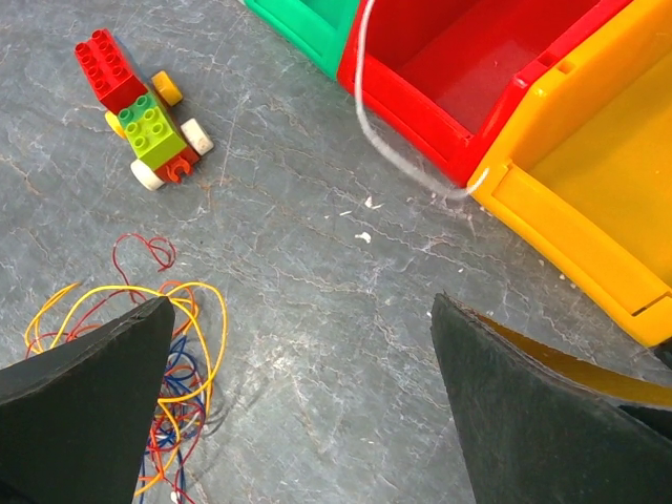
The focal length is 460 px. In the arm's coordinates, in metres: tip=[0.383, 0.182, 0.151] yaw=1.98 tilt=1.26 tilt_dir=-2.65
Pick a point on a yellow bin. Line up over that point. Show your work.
Yellow bin: at (616, 162)
Spot straight below the gripper: (362, 361)
Offset right in the image ≈ 0.159 m
Offset up in the image ≈ 0.109 m
Image right, in the arm's axes = (cos(yaw), sin(yaw)) = (cos(1.98), sin(1.98)) = (-0.398, 0.917)
Image up, in the arm's axes = (-sin(yaw), cos(yaw)) = (-0.917, -0.398)
Move = offset right × image right + offset up × image up = 0.159 × (-0.398, 0.917) + 0.109 × (-0.917, -0.398) = (-0.163, 0.102) m
New position = tip + move = (0.383, 0.182) + (-0.163, 0.102) = (0.220, 0.284) m
Length of the move = √((-0.163)² + 0.102²) = 0.192 m
Lined up already (within 0.02 m)? 0.192 ≥ 0.02, so no
